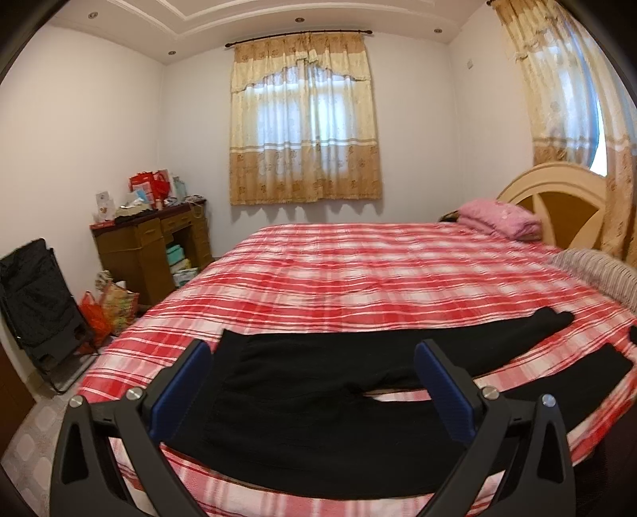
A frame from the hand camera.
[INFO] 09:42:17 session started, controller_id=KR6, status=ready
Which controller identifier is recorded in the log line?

The recorded controller identifier is KR6.

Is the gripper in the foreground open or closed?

It is open.

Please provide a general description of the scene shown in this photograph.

The photograph shows a bedroom with pale walls, patterned curtains and a large bed covered in red and white plaid fabric. A black pair of trousers is spread across the bed, while a cluttered wooden desk and a folded black chair stand to the left. The two jaws of a gripper extend into the foreground.

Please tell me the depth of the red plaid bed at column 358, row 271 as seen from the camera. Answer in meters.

~0.77 metres

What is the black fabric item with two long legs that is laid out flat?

It is a pair of black trousers.

